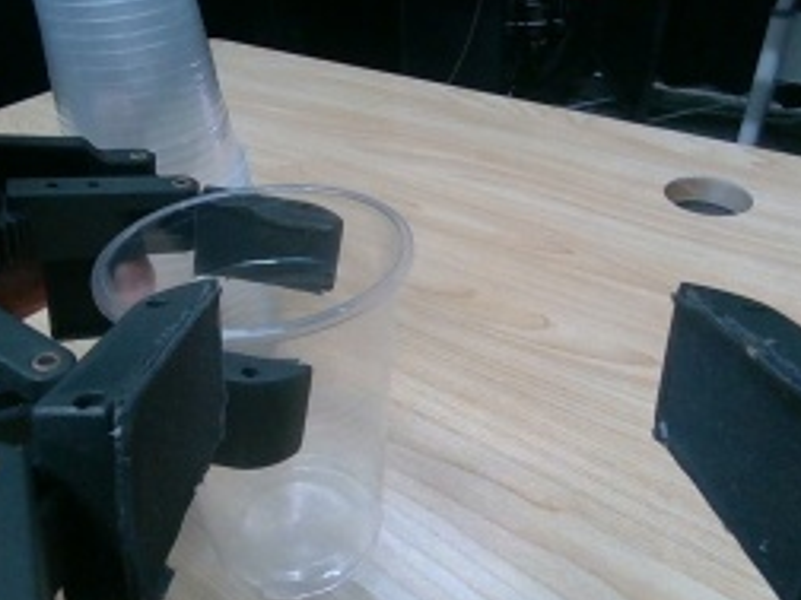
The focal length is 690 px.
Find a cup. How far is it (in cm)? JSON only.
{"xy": [287, 512], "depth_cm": 17.8}
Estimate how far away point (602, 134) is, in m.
0.49
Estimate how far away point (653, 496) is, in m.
0.24
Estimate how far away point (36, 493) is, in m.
0.07
